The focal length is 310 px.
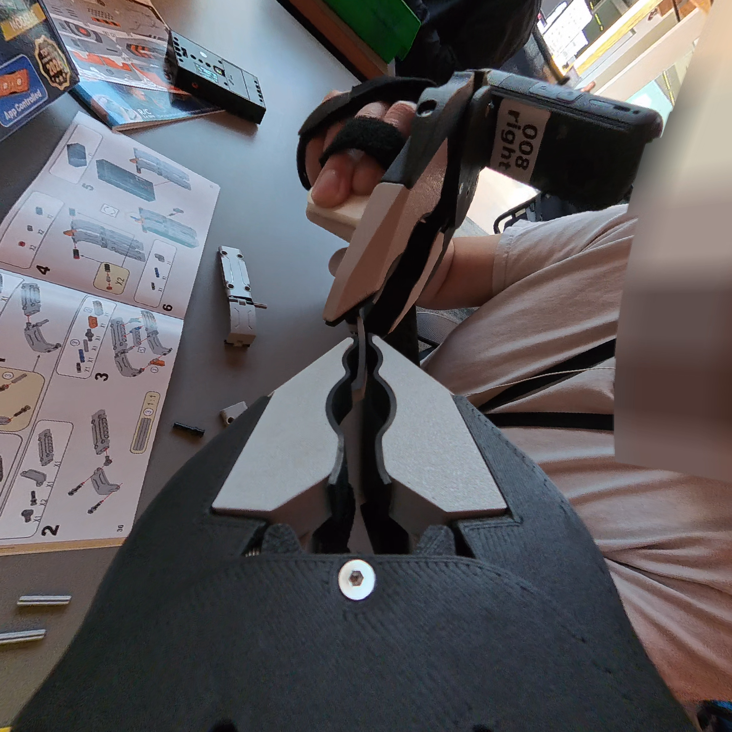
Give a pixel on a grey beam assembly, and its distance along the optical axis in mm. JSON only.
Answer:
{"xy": [237, 292], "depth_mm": 305}

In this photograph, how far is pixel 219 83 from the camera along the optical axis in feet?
1.231

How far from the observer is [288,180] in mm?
437

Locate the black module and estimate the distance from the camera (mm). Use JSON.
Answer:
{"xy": [217, 79], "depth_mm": 376}

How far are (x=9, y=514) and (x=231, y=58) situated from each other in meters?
0.597

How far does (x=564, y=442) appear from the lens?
1.016ft

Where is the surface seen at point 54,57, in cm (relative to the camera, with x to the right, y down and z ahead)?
(-24.9, -24.7, 24.5)

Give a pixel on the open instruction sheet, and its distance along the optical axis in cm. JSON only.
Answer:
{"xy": [99, 318], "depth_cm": 23.3}

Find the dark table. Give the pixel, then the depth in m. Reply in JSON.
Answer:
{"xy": [254, 206], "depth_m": 0.383}

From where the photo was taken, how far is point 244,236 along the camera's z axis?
0.360 m

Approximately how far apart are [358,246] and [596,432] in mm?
308

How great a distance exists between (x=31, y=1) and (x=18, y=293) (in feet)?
0.714

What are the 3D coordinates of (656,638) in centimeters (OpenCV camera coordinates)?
(20.3, 19.0, 21.5)

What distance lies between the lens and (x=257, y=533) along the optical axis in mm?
61

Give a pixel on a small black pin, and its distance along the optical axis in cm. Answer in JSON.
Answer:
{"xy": [188, 427], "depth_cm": 25.7}

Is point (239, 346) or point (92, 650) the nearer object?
point (92, 650)

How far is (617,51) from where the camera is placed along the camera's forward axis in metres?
4.053

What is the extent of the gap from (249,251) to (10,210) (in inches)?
7.23

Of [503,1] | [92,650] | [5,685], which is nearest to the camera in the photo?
[92,650]

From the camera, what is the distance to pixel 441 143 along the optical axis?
0.138m

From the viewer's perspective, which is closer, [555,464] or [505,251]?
[555,464]

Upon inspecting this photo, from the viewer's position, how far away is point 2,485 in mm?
188
